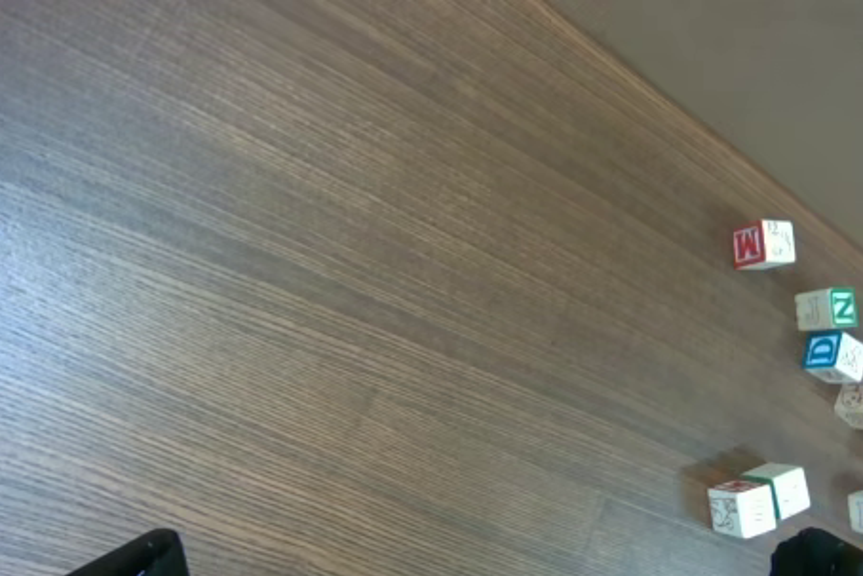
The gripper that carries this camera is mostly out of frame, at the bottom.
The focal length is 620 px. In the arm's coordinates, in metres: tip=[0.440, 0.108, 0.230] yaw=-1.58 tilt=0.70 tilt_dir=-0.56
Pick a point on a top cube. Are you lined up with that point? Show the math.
Top cube: pixel (763, 240)
Spot straight below the gripper: (295, 462)
Offset right in the picture ~ 0.308 m
Offset up in the picture ~ 0.152 m
Picture right, in the arm's axes = (cos(yaw), sin(yaw)) = (cos(-1.58), sin(-1.58)) = (-0.009, -1.000)
Picture up, in the arm's axes = (-sin(yaw), cos(yaw)) = (1.000, -0.009)
Move = offset right * picture right + offset up * picture up = 0.308 * (-0.009, -1.000) + 0.152 * (1.000, -0.009) = (0.149, -0.309) m
Goal = tip + move = (0.440, 0.108) + (0.149, -0.309) = (0.589, -0.201) m
Length of the move = sqrt(0.149**2 + (-0.309)**2) = 0.343 m
Lined up (within 0.02 m)? 0.343 >= 0.02, so no
